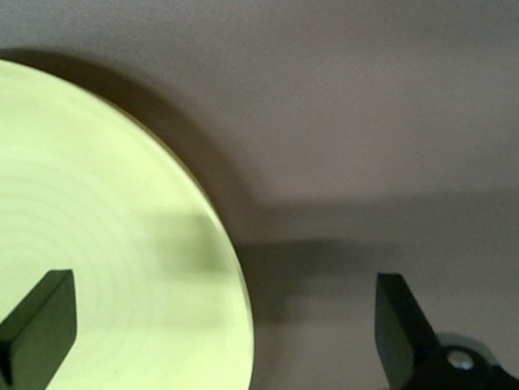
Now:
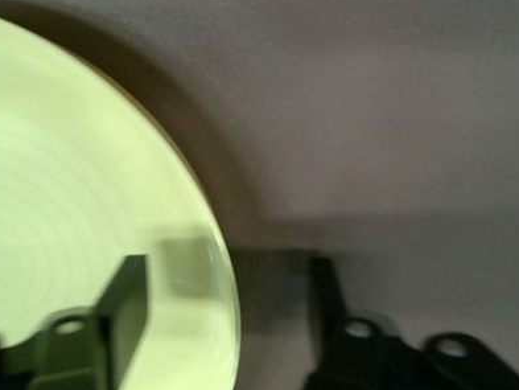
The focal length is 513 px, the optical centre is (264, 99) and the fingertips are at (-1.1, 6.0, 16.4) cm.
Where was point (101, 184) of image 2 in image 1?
[115, 195]
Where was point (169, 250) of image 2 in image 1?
[179, 249]
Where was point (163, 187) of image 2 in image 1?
[171, 194]
